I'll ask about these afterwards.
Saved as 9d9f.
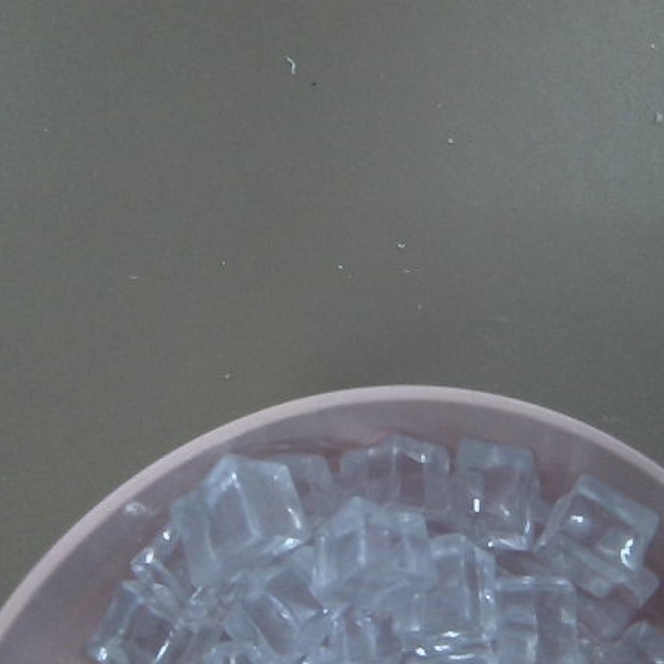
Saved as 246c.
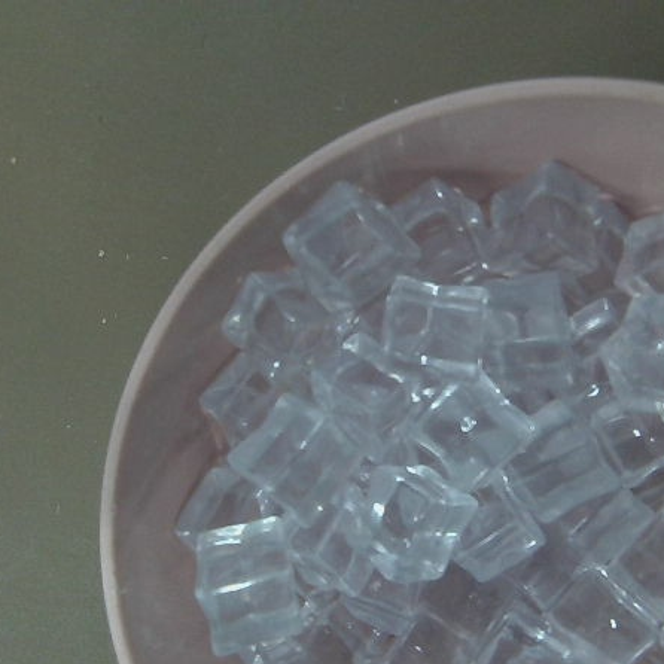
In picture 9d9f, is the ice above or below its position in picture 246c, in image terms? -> below
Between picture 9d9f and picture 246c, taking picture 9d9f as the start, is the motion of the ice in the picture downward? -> no
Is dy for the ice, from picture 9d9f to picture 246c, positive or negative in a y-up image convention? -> positive
